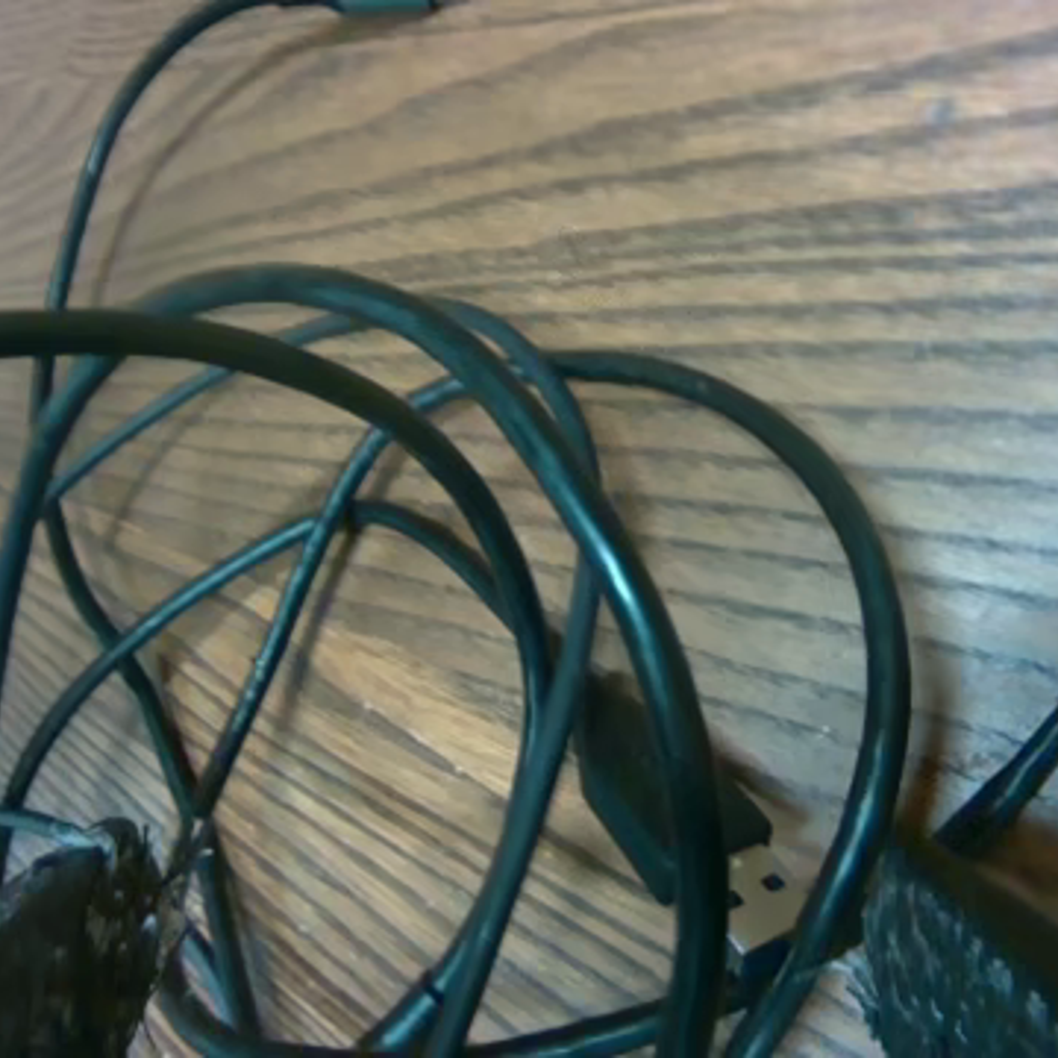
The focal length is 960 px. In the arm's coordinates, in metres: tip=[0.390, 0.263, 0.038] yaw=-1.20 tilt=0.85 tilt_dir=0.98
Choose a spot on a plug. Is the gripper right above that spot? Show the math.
Plug: pixel (627, 783)
Where the gripper would land: (671, 848)
Gap right in the picture ≈ -0.008 m
Gap up in the picture ≈ 0.007 m
Picture right, in the arm's axes = (cos(yaw), sin(yaw)) = (cos(-1.20), sin(-1.20)) = (0.362, -0.932)
Picture up, in the arm's axes = (-sin(yaw), cos(yaw)) = (0.932, 0.362)
Move = gap right × picture right + gap up × picture up = -0.008 × (0.362, -0.932) + 0.007 × (0.932, 0.362) = (0.004, 0.010) m
New position = tip + move = (0.390, 0.263) + (0.004, 0.010) = (0.394, 0.273) m
Distance to move = √(0.004² + 0.010²) = 0.011 m
Lined up (within 0.02 m)? 0.011 < 0.02, so yes
